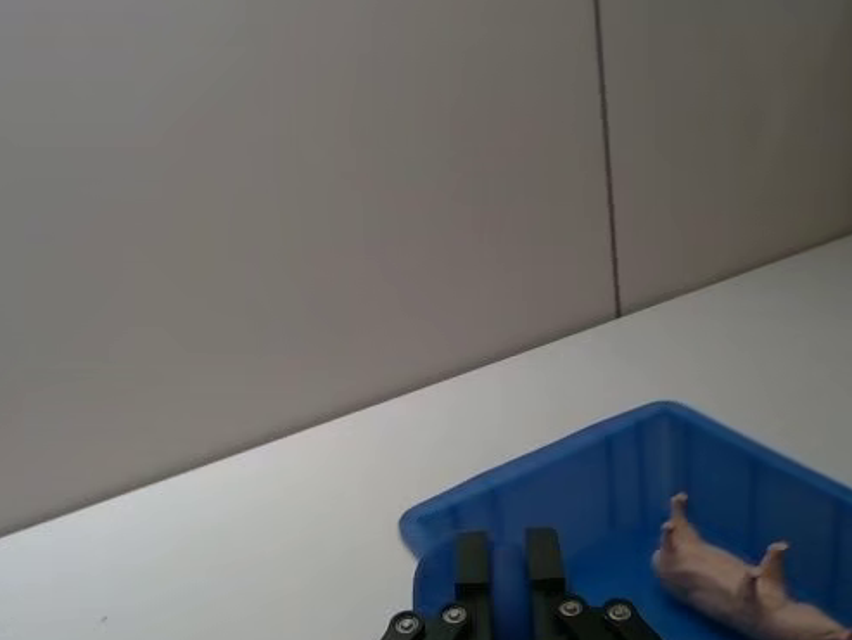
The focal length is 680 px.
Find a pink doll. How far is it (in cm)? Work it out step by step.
Pixel: (735, 590)
Edge pixels: (733, 628), (775, 541)
Size in the image = sqrt((775 - 733)^2 + (628 - 541)^2) = 97 px
Physical size: about 4.6 cm
Depth = focal length * physical size / size in the image = 680 * 4.6 / 97 = 32.2 cm
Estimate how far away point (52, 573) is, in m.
0.406
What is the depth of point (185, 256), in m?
0.473
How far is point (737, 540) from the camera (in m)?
0.353
